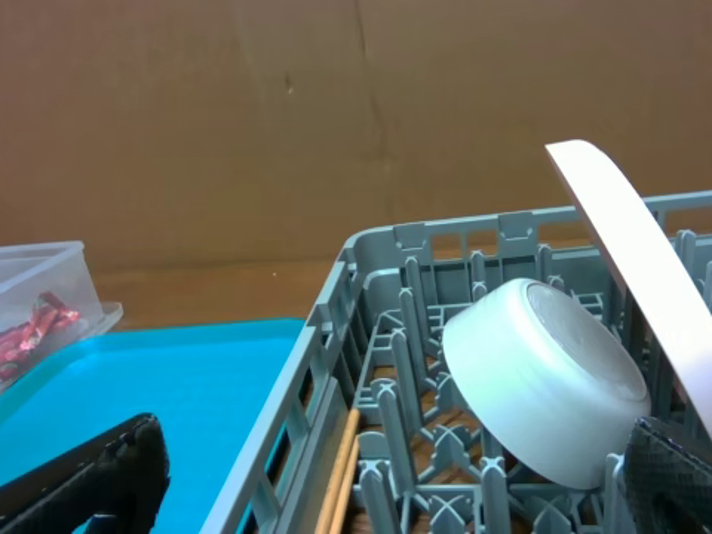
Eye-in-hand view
What's the camera-distance offset of pixel (x=138, y=111) beyond pixel (x=378, y=350)? Measure in cm. Leave out the unit.
23.4

Work out how far pixel (x=500, y=478) is from pixel (x=378, y=350). Measure in cm. Leave out the unit.
23.0

Tell me how far into the scene pixel (x=192, y=27) sits, measured from the camera. Measure in cm. Leave out the unit.
58.4

How much larger is the depth of pixel (x=625, y=149) than that of pixel (x=500, y=478)? Measure in cm. Leave out the unit.
31.9

Estimate the camera's range to pixel (x=346, y=218). Measure in cm. Leave out the unit.
64.4

Distance of pixel (x=334, y=51) from the lens? Measure in cm. Leave out the unit.
55.1

